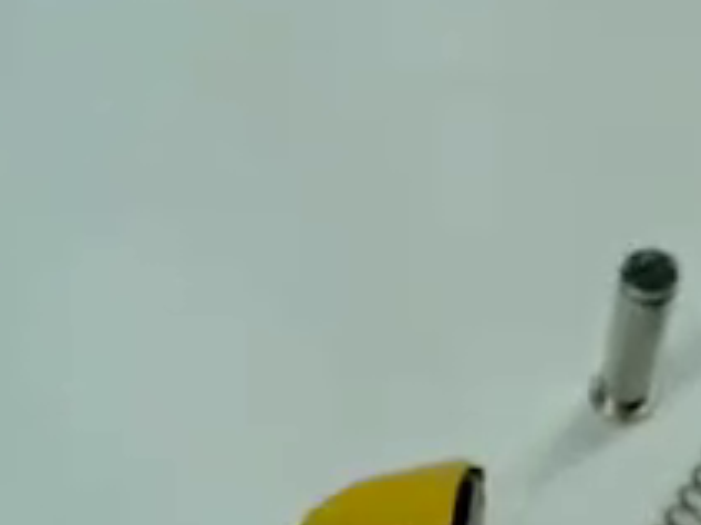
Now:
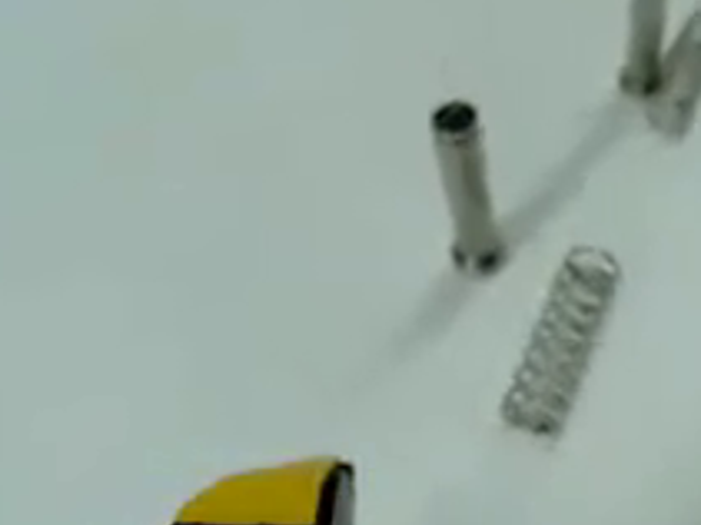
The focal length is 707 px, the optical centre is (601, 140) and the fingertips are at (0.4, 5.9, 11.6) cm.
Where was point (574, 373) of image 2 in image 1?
out of view
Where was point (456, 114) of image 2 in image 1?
[649, 266]
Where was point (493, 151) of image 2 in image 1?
[677, 310]
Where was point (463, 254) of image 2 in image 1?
[605, 394]
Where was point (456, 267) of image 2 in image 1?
[594, 405]
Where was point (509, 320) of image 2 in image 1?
[645, 484]
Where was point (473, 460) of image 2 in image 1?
out of view
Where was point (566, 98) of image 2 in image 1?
out of view
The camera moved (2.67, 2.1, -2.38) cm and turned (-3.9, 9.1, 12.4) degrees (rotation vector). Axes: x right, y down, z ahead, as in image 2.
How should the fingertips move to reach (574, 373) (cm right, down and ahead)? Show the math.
Same point in image 1: out of view, so can't triangulate
Estimated depth ≈ 17.8 cm
Right of the camera ≈ -0.7 cm
Down from the camera ≈ 6.1 cm
Offset = (right, down, depth) - fingertips = (-0.7, 6.1, 17.8) - (0.4, 5.9, 11.6) = (-1.1, 0.2, 6.2) cm
Would the fingertips close on that exact spot? no
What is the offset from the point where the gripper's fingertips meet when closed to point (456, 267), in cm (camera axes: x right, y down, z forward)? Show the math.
Same point in image 1: (594, 405)
Lens distortion: too large to triangulate
Estimated depth ≈ 19.8 cm
Right of the camera = (x - centre x) × depth / focal length = (456 - 601) × 19.8 / 707 = -4.1 cm
Down from the camera = (y - centre y) × depth / focal length = (267 - 140) × 19.8 / 707 = 3.6 cm
Offset = (right, down, depth) - fingertips = (-4.1, 3.6, 19.8) - (0.4, 5.9, 11.6) = (-4.5, -2.3, 8.2) cm
Would the fingertips close on that exact spot? no
